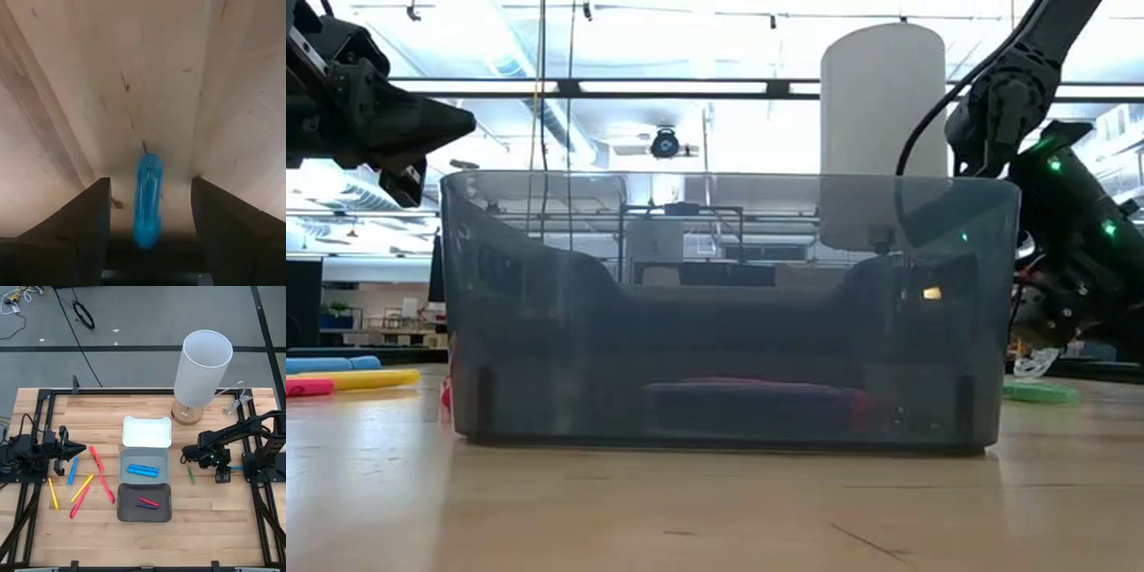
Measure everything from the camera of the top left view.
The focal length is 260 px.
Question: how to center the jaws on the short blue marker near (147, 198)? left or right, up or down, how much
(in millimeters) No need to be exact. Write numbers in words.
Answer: Left: three millimetres / down: two millimetres.

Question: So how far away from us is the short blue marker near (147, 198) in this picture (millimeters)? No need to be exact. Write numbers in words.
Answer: One hundred six millimetres.

